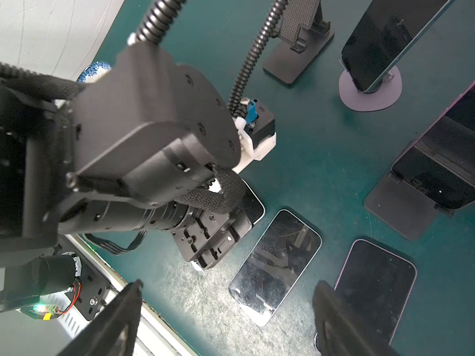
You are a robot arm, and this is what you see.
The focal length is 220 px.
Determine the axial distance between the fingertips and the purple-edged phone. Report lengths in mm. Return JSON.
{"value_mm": 119}
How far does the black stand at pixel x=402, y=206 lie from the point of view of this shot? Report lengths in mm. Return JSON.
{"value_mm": 284}
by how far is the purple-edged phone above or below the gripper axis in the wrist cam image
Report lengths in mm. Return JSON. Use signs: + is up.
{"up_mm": 28}
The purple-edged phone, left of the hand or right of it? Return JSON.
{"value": "right"}
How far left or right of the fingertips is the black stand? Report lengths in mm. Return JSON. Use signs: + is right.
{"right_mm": 228}
